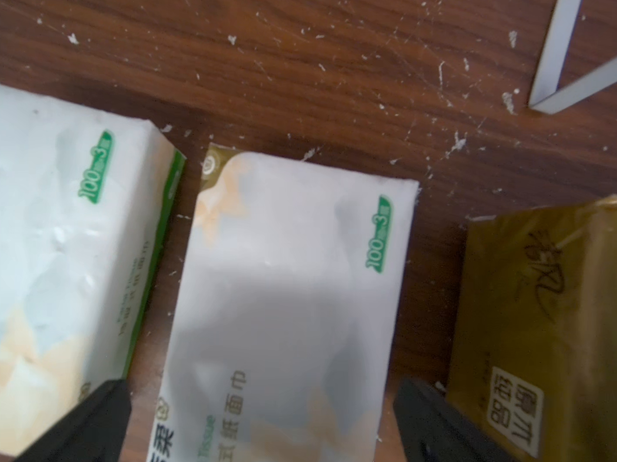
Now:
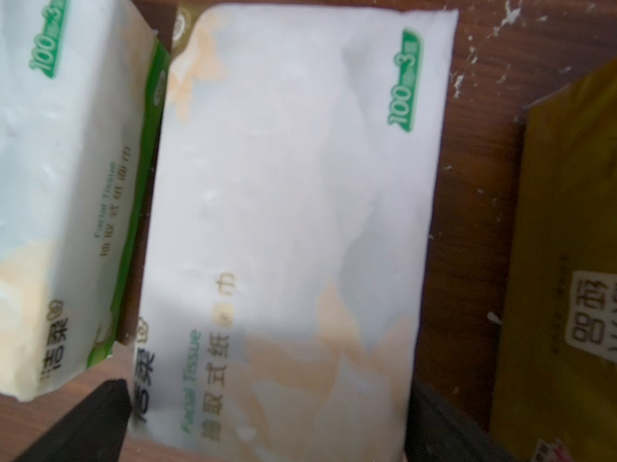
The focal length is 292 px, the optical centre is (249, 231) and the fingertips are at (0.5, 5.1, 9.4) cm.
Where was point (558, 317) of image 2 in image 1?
[482, 399]
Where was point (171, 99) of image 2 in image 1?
[199, 222]
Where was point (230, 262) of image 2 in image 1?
[242, 365]
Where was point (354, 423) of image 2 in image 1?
out of view
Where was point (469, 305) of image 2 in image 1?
[423, 375]
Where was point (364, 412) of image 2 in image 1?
out of view
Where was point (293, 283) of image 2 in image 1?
[286, 388]
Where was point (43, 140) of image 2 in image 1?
[85, 253]
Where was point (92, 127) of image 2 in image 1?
[124, 239]
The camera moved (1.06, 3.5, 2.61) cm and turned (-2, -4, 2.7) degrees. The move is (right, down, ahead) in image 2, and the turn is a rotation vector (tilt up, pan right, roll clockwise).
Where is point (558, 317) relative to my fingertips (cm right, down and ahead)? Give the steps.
In image 1: (482, 399)
Lens distortion: small, but non-square pixels can throw off triangulation
Depth by eye ≈ 10.5 cm
Right of the camera ≈ 11.2 cm
Down from the camera ≈ 2.9 cm
From the fingertips = (right, down, depth) - fingertips = (11.2, 2.9, 10.5) - (0.5, 5.1, 9.4) = (10.7, -2.2, 1.1) cm
Between the fingers? no
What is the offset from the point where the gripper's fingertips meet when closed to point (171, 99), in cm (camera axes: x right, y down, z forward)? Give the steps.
In image 1: (199, 222)
Lens distortion: small
Corrected for the turn = (199, 222) rotated by (2, 4, -2.7) degrees = (219, 214)
Parallax in y = 214 - 99 = 115 px
Pixels from centre = 214 - 231 = -17 px
Depth = (focal length · move down - pixels from centre · move ahead) / parallax = (292 · 3.5 - (-17) · 2.61) / 115 = (1022 - (-44.37)) / 115 = 1066.37 / 115 = 9.3 cm
Right of the camera ≈ -2.5 cm
Down from the camera ≈ -3.9 cm
From the fingertips = (right, down, depth) - fingertips = (-2.5, -3.9, 9.3) - (0.5, 5.1, 9.4) = (-3.0, -9.0, -0.1) cm
Between the fingers? no
